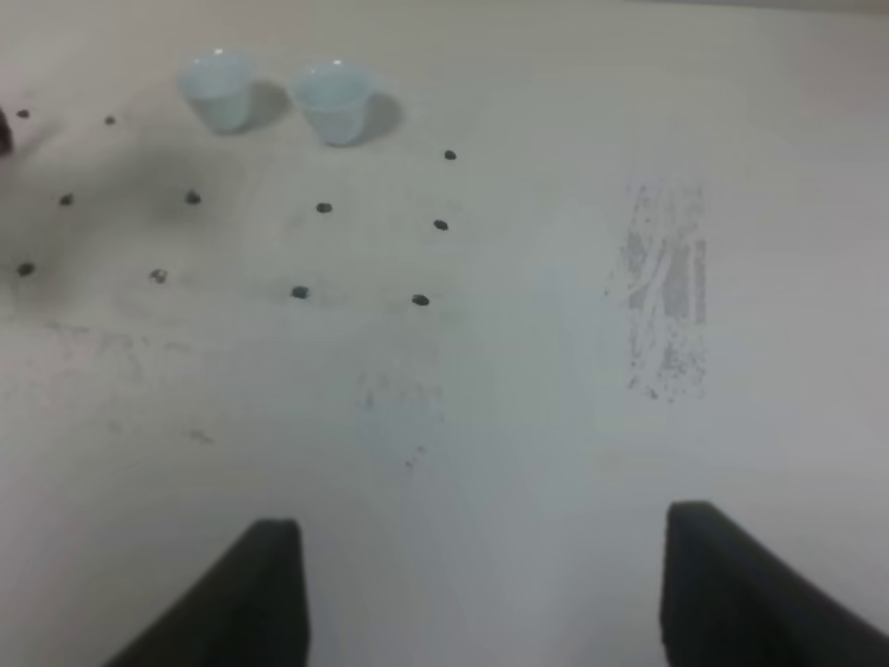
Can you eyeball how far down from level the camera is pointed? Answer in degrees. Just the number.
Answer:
50
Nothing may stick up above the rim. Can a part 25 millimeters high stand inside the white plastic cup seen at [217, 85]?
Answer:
yes
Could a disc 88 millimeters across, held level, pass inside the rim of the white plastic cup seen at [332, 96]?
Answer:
no
